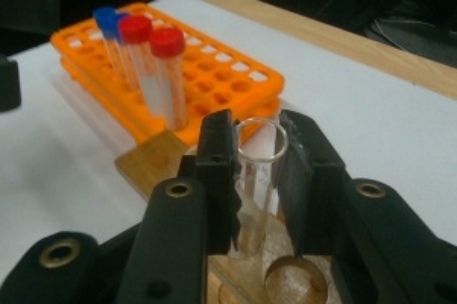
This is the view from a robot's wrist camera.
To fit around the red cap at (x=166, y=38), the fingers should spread 1.9 cm.
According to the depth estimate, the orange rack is 28.3 cm from the camera.
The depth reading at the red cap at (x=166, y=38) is 19.2 cm.
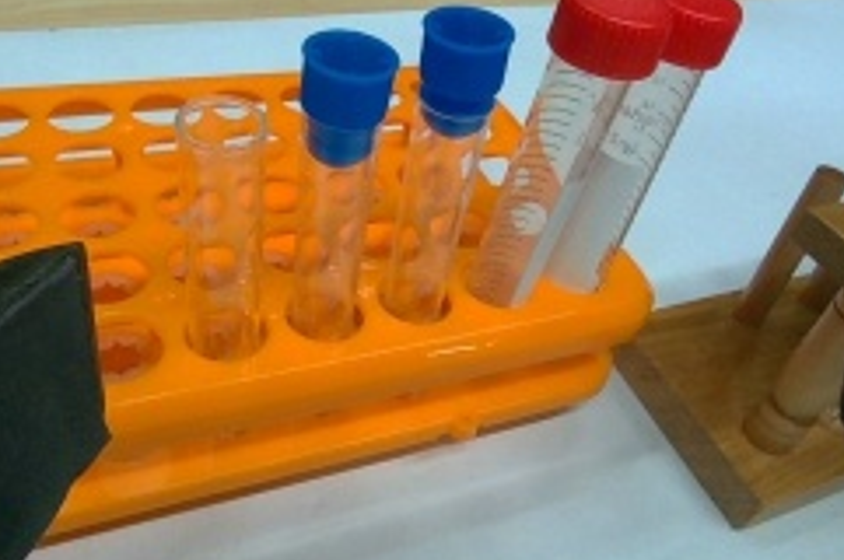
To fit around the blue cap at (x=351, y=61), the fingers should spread 1.4 cm.
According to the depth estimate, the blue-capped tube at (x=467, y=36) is 13.5 cm from the camera.
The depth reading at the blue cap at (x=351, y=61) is 12.8 cm.
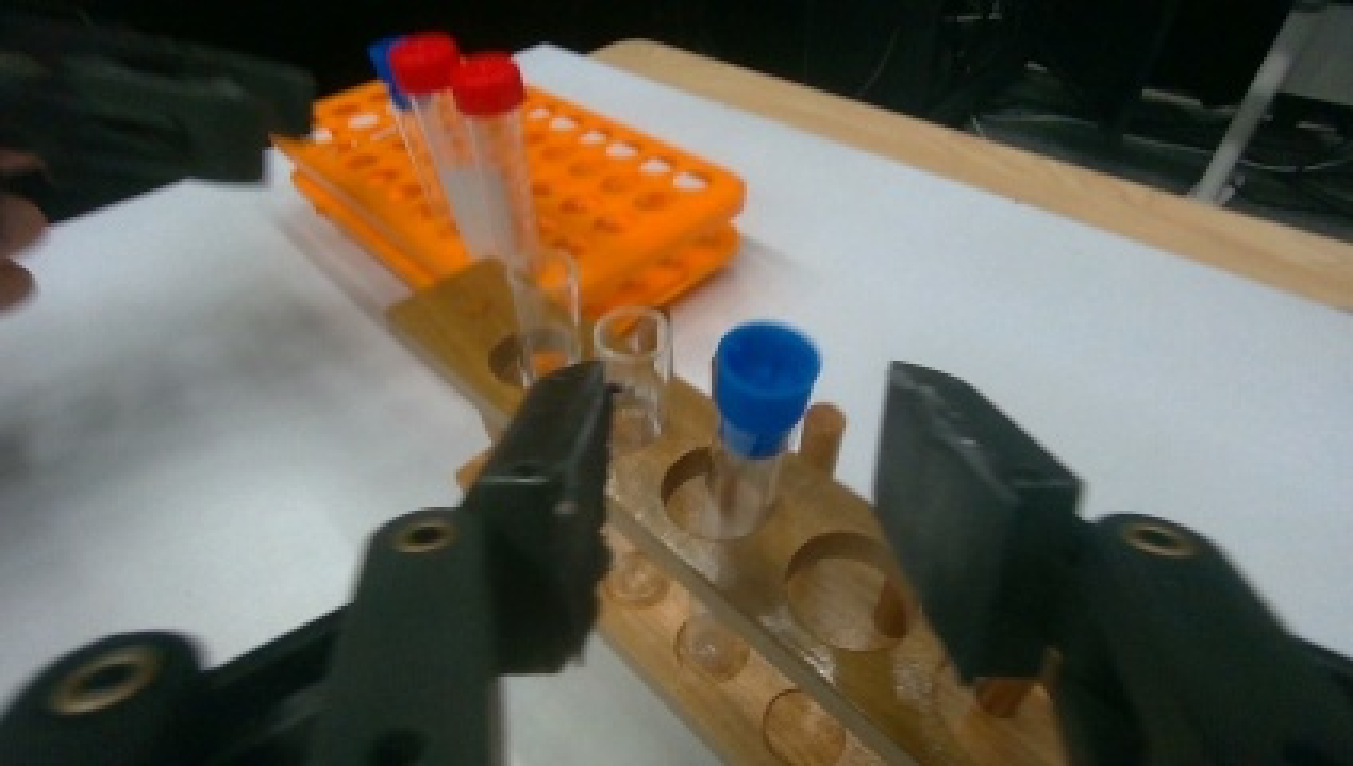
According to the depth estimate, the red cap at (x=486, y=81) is 19.8 cm from the camera.
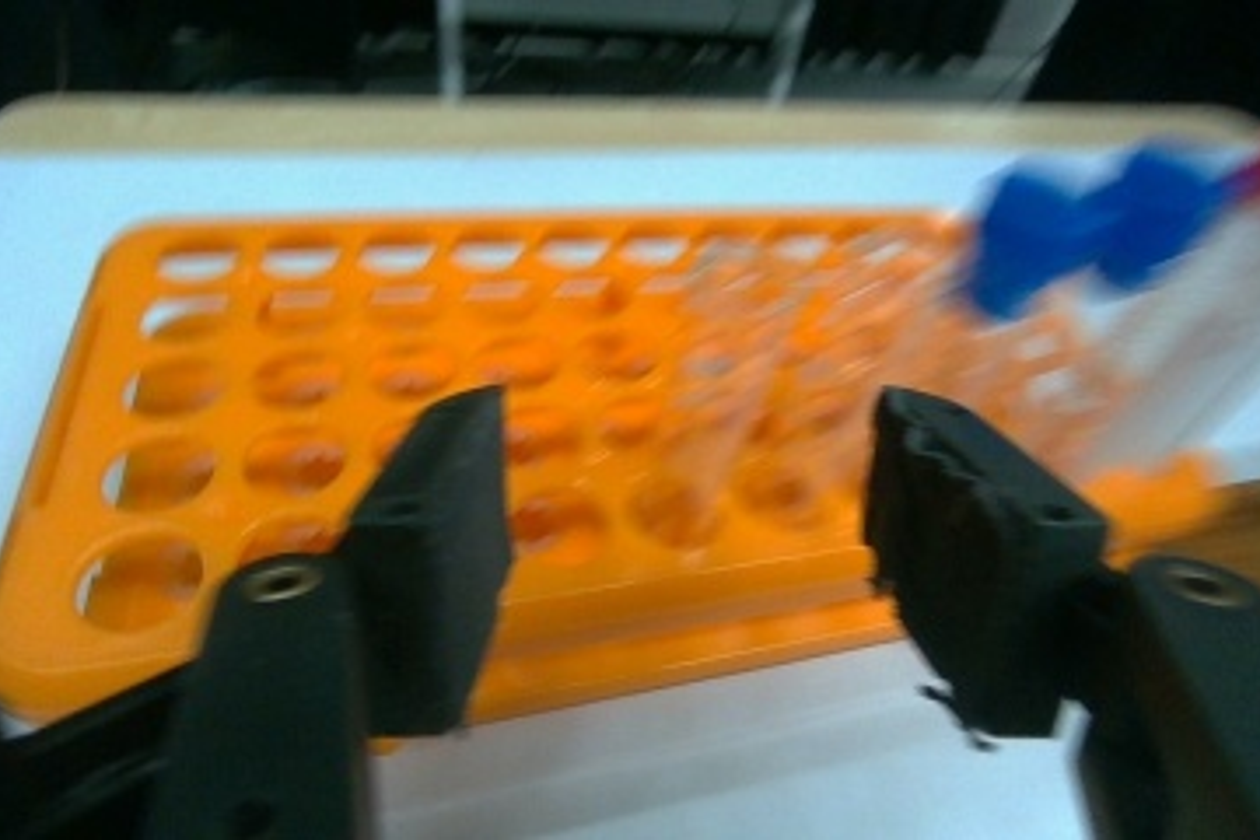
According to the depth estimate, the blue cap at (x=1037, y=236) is 10.2 cm from the camera.
